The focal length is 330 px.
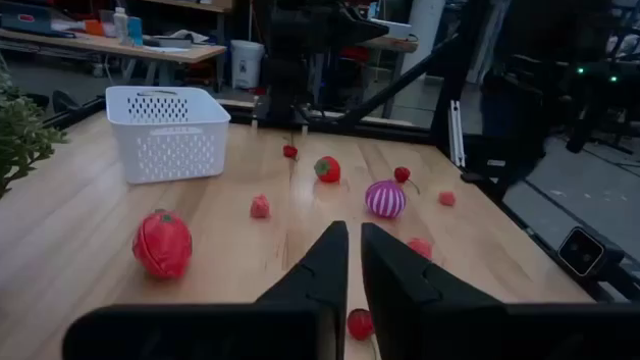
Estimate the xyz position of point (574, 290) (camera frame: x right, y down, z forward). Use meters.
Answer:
(0.288, 0.125, 0.364)

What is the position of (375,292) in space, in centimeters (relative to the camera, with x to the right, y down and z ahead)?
(1.5, 3.0, 8.7)

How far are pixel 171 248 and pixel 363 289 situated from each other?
18.2 cm

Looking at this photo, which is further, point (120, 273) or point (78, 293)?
point (120, 273)

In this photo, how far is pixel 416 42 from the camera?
2.29 meters

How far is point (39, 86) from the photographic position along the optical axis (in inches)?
121.31

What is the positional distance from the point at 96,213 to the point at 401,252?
39.5 cm

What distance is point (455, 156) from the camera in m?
0.69

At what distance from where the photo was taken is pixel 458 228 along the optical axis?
0.45 m

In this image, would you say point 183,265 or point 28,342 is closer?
point 28,342

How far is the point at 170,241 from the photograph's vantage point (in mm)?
290

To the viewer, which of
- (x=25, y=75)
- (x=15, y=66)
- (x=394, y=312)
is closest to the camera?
(x=394, y=312)

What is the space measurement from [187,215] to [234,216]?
55 mm

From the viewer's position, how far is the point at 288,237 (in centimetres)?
38.0

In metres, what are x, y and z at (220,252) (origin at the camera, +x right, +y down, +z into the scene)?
(-0.102, 0.075, 0.340)

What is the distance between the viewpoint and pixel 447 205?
50.6cm

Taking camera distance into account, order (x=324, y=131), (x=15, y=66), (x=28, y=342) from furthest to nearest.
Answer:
(x=15, y=66), (x=324, y=131), (x=28, y=342)

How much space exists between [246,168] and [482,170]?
549mm

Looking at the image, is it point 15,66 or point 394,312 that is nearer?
point 394,312

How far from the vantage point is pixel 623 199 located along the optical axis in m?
2.73

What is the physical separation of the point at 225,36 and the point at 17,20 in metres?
2.75

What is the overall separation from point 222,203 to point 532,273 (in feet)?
1.26

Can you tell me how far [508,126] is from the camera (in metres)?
0.79
